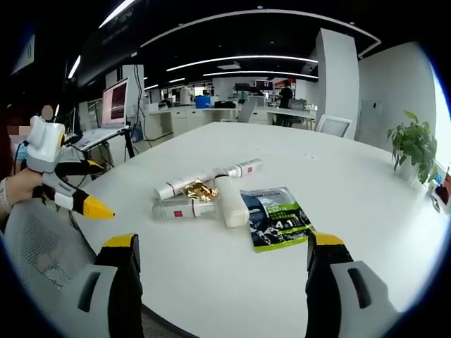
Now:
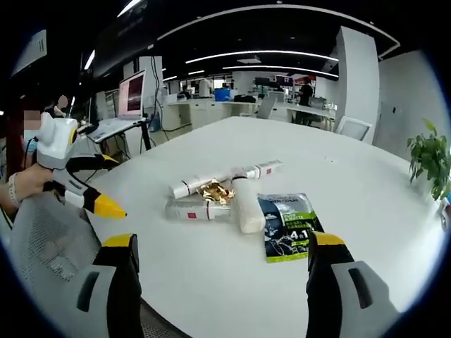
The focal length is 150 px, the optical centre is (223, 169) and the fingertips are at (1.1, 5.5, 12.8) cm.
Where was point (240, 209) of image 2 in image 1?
[224, 205]
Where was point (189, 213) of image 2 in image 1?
[175, 212]
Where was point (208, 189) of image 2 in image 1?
[192, 188]
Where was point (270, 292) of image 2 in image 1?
[261, 281]
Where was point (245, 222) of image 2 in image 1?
[229, 216]
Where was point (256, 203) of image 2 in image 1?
[239, 199]
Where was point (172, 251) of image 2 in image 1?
[161, 249]
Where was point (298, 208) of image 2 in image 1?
[280, 200]
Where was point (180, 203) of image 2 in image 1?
[166, 202]
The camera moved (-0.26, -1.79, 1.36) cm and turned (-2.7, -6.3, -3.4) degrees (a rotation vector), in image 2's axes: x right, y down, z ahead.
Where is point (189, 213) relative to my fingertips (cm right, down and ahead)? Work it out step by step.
Same point in image 1: (175, 212)
Lens distortion: small
Corrected for the turn = (175, 212) rotated by (2.7, 6.3, 3.4) degrees = (191, 201)
Parallax in y = 201 - 213 = -12 px
Pixels from centre = 201 - 169 = 32 px
Depth = (focal length · move down - pixels from centre · move ahead) / parallax = (150 · (-1.79) - 32 · 1.36) / (-12) = (-268.5 - 43.52) / (-12) = -312.02 / (-12) = 26.0 cm
Right of the camera ≈ -6.2 cm
Down from the camera ≈ 8.1 cm
Offset = (right, down, depth) - fingertips = (-6.2, 8.1, 26.0) - (1.1, 5.5, 12.8) = (-7.3, 2.6, 13.2) cm
Between the fingers? no
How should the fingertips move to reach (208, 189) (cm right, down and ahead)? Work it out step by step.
Same point in image 1: (192, 188)
Lens distortion: too large to triangulate
Estimated depth ≈ 32.8 cm
Right of the camera = (x - centre x) · depth / focal length = (208 - 223) · 32.8 / 150 = -3.3 cm
Down from the camera = (y - centre y) · depth / focal length = (189 - 169) · 32.8 / 150 = 4.4 cm
Offset = (right, down, depth) - fingertips = (-3.3, 4.4, 32.8) - (1.1, 5.5, 12.8) = (-4.4, -1.1, 20.0) cm
Between the fingers? no
